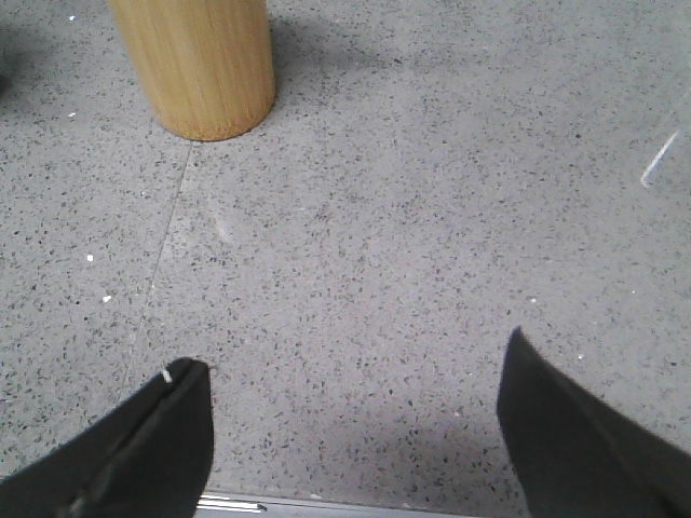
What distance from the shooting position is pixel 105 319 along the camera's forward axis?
272mm

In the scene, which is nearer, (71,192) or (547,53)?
(71,192)

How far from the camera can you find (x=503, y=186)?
1.033 feet

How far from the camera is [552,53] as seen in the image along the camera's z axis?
37.1 centimetres

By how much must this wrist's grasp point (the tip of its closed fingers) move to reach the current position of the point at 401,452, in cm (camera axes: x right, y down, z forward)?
(2.4, 6.2, 12.6)

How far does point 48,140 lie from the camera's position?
0.328 m

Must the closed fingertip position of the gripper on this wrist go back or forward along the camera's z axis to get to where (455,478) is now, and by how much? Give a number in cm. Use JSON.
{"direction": "forward", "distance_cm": 12.1}

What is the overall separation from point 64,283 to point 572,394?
0.266 metres

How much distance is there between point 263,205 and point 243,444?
0.427ft

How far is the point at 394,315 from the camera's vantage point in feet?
0.900

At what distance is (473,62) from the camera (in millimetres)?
366

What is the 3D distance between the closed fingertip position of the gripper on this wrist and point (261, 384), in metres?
0.150

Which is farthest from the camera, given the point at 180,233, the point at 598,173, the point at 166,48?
the point at 598,173

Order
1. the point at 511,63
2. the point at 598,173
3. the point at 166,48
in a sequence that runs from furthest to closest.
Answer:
the point at 511,63
the point at 598,173
the point at 166,48

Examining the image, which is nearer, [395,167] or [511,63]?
[395,167]

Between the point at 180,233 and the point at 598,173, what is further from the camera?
the point at 598,173

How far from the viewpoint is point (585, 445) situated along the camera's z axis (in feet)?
0.258

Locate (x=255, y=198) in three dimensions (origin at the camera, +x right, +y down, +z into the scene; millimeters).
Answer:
(-51, -28, 309)

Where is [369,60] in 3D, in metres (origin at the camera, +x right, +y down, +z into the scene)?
(0.019, -0.127, 0.365)

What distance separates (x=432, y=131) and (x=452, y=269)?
9.8 cm

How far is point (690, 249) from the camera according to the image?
0.968 ft

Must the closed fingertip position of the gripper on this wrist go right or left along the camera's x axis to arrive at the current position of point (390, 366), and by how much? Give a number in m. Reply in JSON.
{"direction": "right", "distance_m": 0.021}

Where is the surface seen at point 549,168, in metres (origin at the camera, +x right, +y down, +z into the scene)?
(0.124, -0.047, 0.321)

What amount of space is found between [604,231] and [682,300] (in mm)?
52

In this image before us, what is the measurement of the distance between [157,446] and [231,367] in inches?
6.93

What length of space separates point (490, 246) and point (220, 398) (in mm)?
163

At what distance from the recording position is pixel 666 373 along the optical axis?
26.1cm
